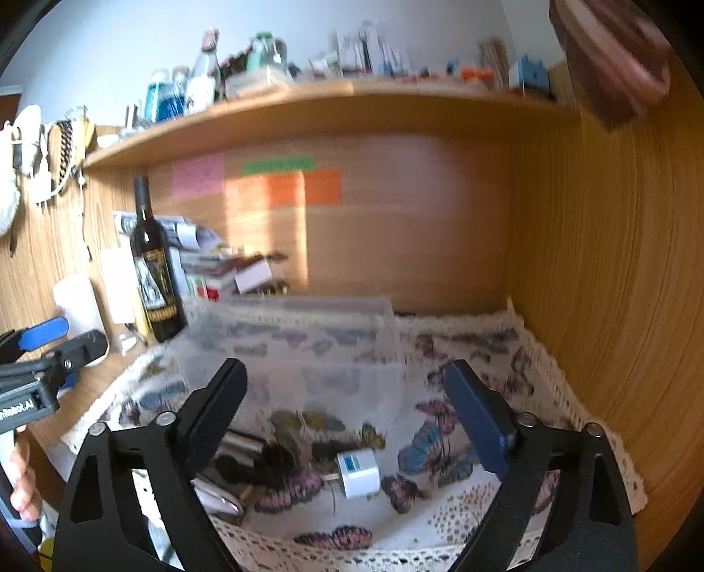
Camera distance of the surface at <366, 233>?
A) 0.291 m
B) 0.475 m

B) 0.475 m

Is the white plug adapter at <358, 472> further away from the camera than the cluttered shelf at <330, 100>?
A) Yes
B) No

B) No

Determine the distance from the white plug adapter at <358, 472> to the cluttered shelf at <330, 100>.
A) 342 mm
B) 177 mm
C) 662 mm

A) 342 mm

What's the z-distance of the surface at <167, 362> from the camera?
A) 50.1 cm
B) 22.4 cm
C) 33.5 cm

C) 33.5 cm

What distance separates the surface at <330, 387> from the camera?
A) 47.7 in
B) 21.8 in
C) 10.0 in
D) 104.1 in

C) 10.0 in

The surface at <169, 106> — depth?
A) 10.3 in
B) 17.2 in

A) 10.3 in

